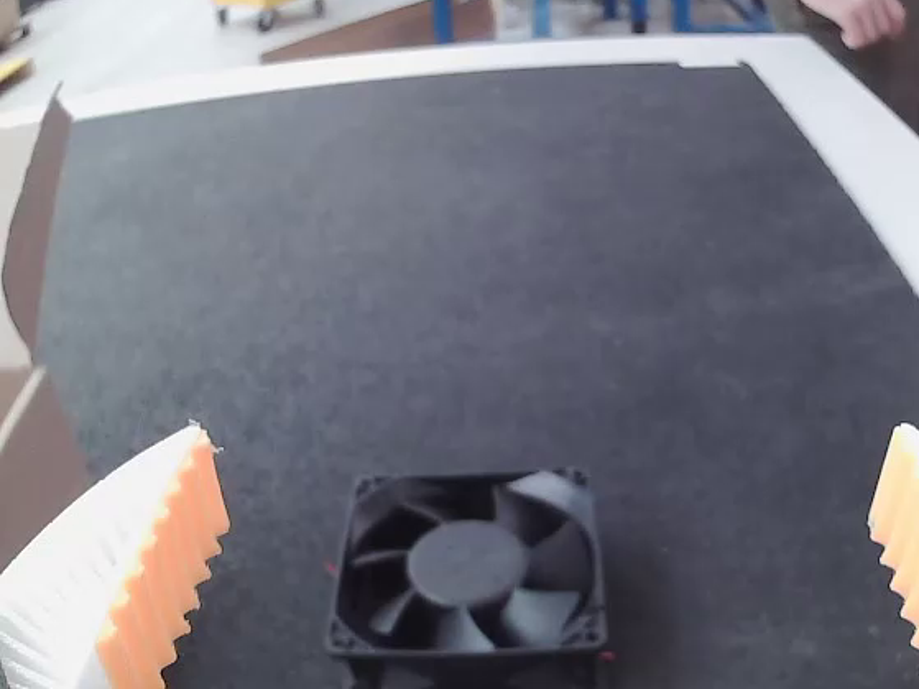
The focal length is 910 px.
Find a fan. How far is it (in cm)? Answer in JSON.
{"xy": [469, 566], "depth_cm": 30.3}
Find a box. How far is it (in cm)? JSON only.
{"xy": [25, 247], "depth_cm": 32.6}
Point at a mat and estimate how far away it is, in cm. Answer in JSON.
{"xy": [492, 231], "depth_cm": 60.4}
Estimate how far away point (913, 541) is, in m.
0.11
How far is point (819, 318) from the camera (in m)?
0.49
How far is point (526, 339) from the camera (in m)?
0.49
